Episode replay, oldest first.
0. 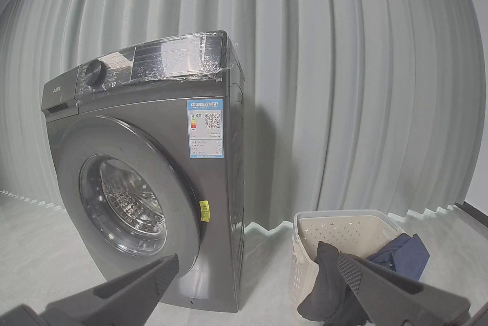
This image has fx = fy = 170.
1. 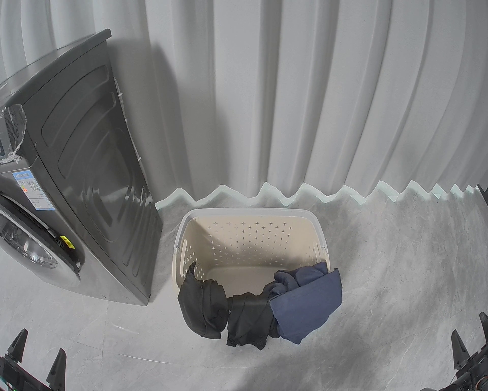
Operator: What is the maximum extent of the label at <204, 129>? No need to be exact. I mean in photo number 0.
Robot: 11 cm
